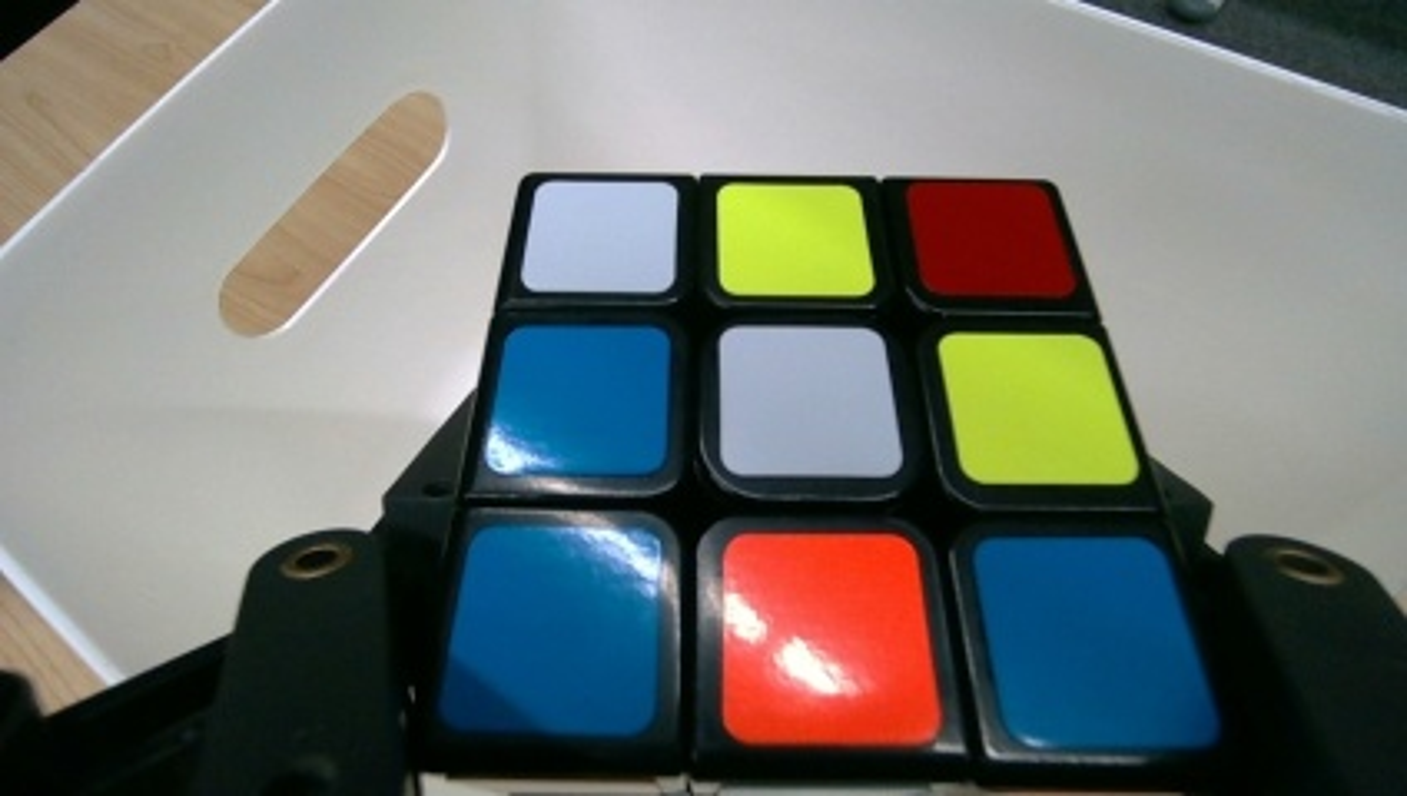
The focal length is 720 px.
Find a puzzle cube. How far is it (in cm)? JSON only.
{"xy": [808, 462], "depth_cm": 5.4}
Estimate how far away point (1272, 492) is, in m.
0.180
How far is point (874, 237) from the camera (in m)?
0.066
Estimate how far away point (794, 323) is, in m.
0.061
